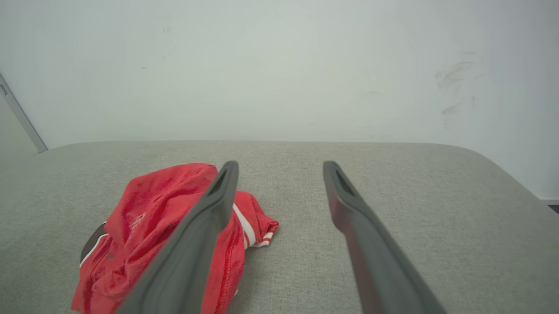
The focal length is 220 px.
Input: Range to the spot at (476, 198) (centimetres)? No need to be exact. Format: JSON
Output: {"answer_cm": 30}
Input: how far apart the spot at (451, 179) and the spot at (476, 198)
[centimetres] No need to be exact. Format: JSON
Output: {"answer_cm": 5}
Input: Looking at this photo, is the spot at (425, 43) or the spot at (167, 72) farther from where the picture was taken? Format: JSON
Output: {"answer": "spot at (167, 72)"}
Input: Tell me how far into the scene the spot at (222, 208) sits, measured from the camera. [centimetres] No need to be exact. Format: JSON
Output: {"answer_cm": 8}
Input: What's the range from the camera to the spot at (460, 235) (centimetres)? No need to be exact. Format: JSON
Output: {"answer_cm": 24}
Input: Which is nearest the camera out of the spot at (451, 179) and the spot at (167, 134)? Format: JSON
Output: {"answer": "spot at (451, 179)"}
